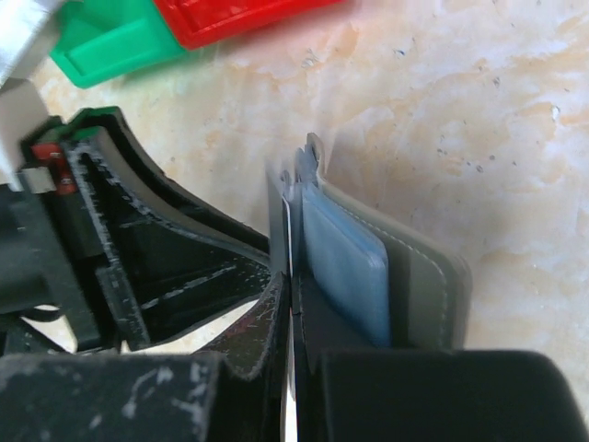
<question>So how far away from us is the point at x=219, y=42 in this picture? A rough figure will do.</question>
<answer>286 mm</answer>
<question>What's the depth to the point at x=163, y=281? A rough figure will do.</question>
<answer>185 mm</answer>
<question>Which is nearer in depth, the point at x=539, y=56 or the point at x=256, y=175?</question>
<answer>the point at x=539, y=56</answer>
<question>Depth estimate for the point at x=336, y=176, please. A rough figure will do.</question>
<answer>231 mm</answer>
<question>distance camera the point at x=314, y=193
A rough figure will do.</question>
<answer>122 mm</answer>
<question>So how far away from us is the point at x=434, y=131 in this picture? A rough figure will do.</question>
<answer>203 mm</answer>
